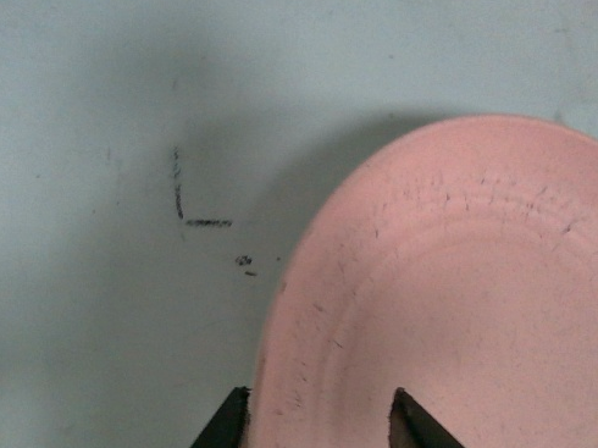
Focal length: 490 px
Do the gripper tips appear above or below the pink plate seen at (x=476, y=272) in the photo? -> Below.
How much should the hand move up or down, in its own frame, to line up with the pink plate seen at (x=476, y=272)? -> 2.0 cm down.
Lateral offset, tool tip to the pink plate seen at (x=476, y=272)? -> 7.4 cm to the right.
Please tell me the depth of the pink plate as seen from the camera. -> Approximately 19.0 cm.
